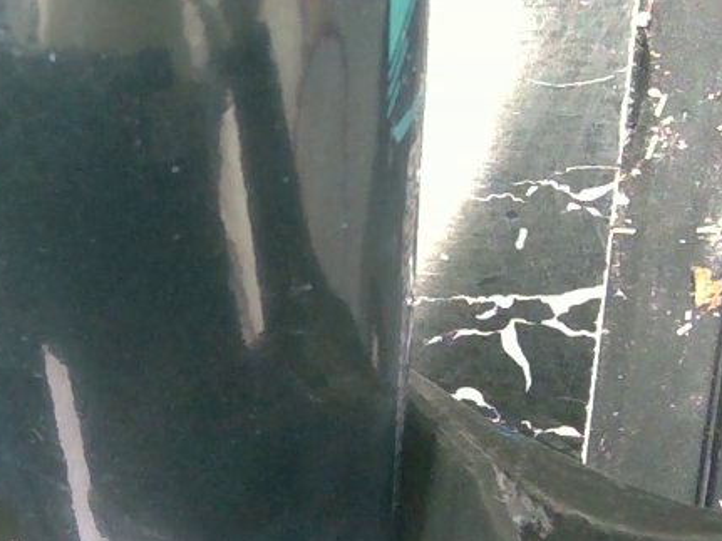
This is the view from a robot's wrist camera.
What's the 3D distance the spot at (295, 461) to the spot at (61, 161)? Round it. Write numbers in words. five centimetres
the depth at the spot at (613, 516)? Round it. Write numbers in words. eight centimetres
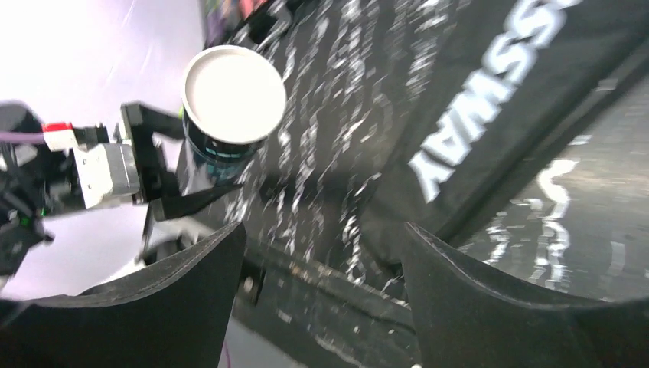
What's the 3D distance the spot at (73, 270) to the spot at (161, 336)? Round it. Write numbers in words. eighty-one centimetres
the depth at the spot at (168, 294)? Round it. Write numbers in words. eight centimetres
